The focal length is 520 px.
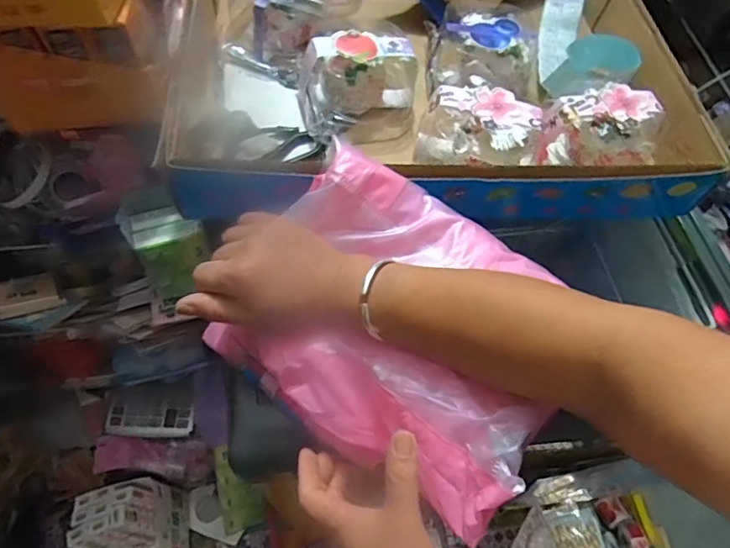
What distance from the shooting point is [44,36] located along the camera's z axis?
0.415 m

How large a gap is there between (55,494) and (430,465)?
782 millimetres

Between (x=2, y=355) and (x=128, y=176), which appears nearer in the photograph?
(x=128, y=176)

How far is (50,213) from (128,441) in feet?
1.356

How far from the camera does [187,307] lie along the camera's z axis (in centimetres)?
37.4

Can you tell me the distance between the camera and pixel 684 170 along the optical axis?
49.8cm

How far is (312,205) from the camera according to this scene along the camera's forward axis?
41.7 cm

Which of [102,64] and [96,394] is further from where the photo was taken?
[96,394]

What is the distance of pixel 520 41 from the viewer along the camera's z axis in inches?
23.75

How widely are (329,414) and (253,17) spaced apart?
455mm

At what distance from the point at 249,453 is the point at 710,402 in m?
0.332

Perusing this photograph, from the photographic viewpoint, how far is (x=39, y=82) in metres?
0.446

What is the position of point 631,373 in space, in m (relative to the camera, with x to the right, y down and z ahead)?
(0.133, 0.050, 0.257)

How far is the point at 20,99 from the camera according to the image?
453 mm

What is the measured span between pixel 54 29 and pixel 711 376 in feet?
1.656

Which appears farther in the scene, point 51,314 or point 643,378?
point 51,314

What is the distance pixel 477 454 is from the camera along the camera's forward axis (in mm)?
331

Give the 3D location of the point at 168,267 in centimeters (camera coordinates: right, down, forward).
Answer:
(-20.7, -0.7, 54.3)

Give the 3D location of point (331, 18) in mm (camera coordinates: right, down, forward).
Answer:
(-39, -296, 596)

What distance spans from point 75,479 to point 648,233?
0.947 metres

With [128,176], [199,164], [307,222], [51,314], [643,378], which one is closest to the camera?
[643,378]

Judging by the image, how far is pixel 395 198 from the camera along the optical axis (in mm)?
422

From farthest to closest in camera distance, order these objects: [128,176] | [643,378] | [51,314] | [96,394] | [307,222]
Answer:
[96,394] > [51,314] > [128,176] > [307,222] > [643,378]
